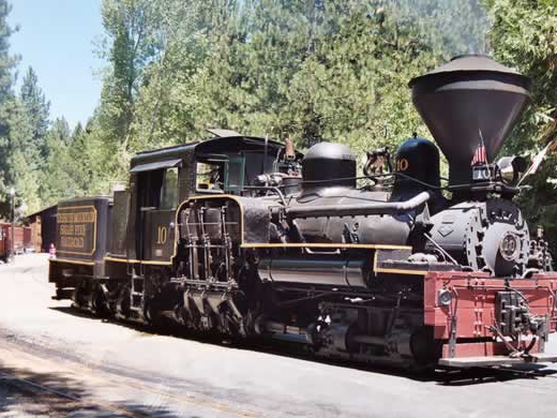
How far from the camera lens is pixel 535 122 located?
523 inches

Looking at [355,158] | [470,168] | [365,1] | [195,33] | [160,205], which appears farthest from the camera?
[195,33]

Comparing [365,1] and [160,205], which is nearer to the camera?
[160,205]

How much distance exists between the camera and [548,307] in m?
9.00

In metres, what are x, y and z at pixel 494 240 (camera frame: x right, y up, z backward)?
(2.66, -0.39, -8.78)

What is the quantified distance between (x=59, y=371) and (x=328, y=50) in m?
19.3

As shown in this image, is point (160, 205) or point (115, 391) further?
point (160, 205)

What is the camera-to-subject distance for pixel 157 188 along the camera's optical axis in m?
13.2

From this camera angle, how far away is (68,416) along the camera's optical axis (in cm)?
649

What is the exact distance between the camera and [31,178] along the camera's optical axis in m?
66.3

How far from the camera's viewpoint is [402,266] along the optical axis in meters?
8.48

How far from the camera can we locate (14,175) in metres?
48.5

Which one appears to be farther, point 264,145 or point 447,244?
point 264,145

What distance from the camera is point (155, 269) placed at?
13131mm

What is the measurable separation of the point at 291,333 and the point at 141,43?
29610 mm

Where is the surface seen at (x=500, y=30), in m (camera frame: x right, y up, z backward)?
(4.59, 3.68, -14.68)

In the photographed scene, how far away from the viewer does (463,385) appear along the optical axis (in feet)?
26.6

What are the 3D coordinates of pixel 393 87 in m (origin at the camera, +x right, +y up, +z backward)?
(3.70, 3.91, -23.00)

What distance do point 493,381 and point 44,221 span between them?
201 feet

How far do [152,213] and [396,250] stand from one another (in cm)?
576

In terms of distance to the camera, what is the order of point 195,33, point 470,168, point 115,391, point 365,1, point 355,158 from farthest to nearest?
point 195,33 > point 365,1 > point 355,158 > point 470,168 > point 115,391

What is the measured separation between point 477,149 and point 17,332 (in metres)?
8.20

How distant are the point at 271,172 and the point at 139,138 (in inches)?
970
